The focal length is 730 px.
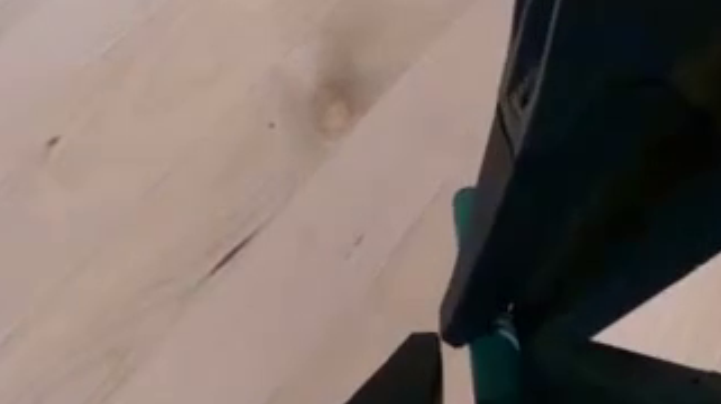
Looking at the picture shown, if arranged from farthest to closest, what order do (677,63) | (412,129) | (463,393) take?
(412,129), (463,393), (677,63)

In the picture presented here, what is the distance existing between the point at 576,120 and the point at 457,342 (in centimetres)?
3.9

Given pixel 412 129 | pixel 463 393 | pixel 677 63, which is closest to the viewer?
pixel 677 63

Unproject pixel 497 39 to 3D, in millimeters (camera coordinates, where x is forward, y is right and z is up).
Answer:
(355, 68, 79)

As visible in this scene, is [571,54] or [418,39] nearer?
[571,54]

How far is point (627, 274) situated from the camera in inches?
3.78

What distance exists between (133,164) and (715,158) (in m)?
0.271

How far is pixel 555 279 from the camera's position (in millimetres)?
98

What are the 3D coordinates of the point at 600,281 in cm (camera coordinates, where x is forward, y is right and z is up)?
(9.7, 3.3, -1.1)

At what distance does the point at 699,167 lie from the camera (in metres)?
0.086

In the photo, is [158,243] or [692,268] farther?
[158,243]

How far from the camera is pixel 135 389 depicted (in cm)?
28.8

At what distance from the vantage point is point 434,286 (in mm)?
313

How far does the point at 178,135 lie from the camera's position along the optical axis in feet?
1.064

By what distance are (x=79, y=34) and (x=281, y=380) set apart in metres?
0.176

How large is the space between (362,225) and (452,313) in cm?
21.4

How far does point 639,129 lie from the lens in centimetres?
8.5

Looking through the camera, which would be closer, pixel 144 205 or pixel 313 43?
pixel 144 205

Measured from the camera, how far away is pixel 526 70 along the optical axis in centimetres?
9.9

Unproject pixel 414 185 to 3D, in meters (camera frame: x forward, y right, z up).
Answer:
(0.327, 0.025, 0.007)

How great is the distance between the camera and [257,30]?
344 mm

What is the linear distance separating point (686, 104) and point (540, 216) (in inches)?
0.89

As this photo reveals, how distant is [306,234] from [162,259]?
0.060m
